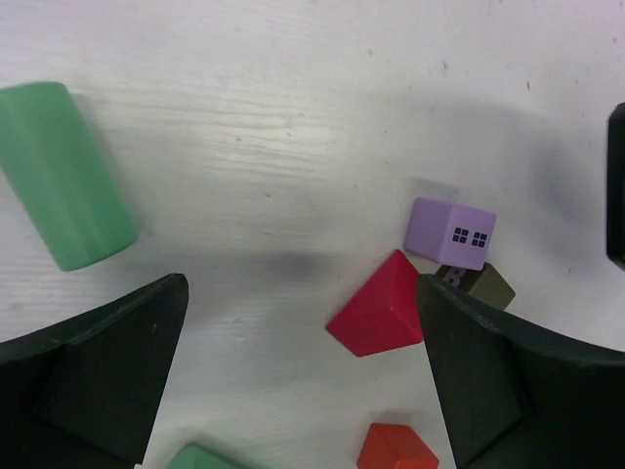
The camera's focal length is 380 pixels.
Q: how far to the dark olive block at (488, 285) from the fingertips
A: Approx. 114mm
Q: How far from the tips of my gripper is the purple cube at (451, 233)?
A: Approx. 84mm
Q: Tell me the distance between the camera and the green cylinder at (64, 176).
A: Approx. 126mm
Q: Is the red wedge at (379, 311) rightward of where the gripper currently is?
A: Yes
Q: Give the horizontal offset in the image from the fingertips to the orange-red block at (395, 451).
A: 50mm right
